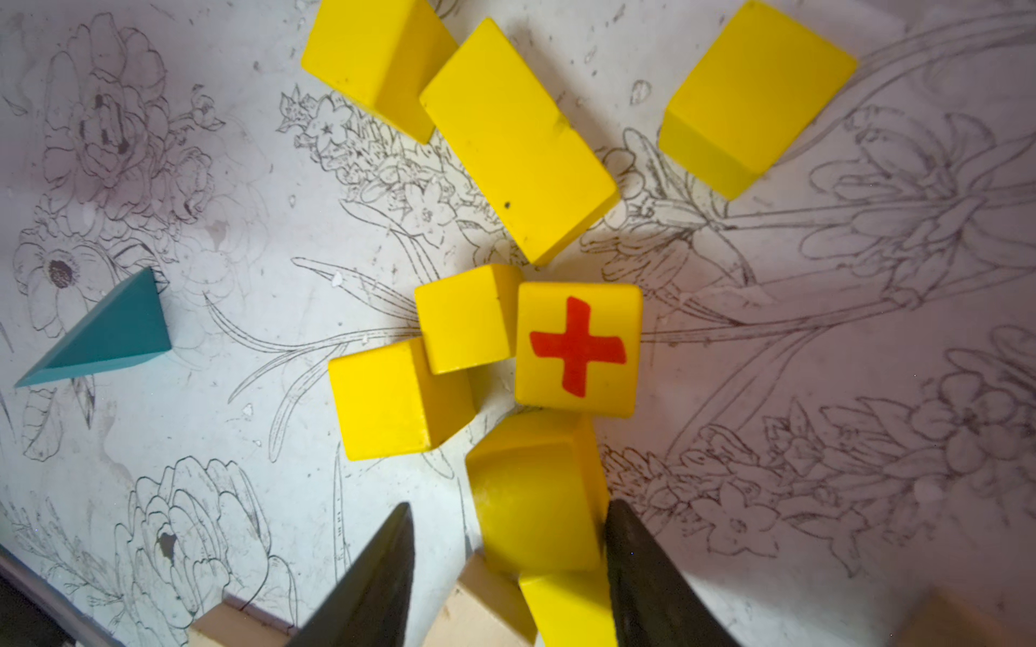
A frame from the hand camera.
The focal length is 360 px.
1. Pulling a string tight with the small cube at pixel (771,73) as the anchor and the red cross as the far end, which way does it stretch in the image, left or right? Return JSON.
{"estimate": "left"}
2. Suppose a robot must pull the small cube at pixel (771,73), not push it, so it ends up further off-centre in the image. Which side of the small cube at pixel (771,73) should the gripper hold, right or left? Return JSON.
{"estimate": "right"}
3. If the red cross were pushed straight away from the green block at pixel (120,335), which way would it move from the camera's view, right or left? Return JSON.
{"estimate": "right"}
4. A rangefinder aimed at the green block at pixel (120,335) accidentally measured the red cross instead. Is the resulting reading for the green block at pixel (120,335) too high or too low? Return JSON.
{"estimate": "too low"}
5. Which piece, left or right, would the green block at pixel (120,335) land in if the picture were sliced top to bottom at a point between the green block at pixel (120,335) and the plain yellow wooden block at pixel (548,187)? Return JSON.
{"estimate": "left"}
6. Suppose the green block at pixel (120,335) were placed in the red cross's spot. Would it appear smaller in the camera image than it does now? Return JSON.
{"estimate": "no"}
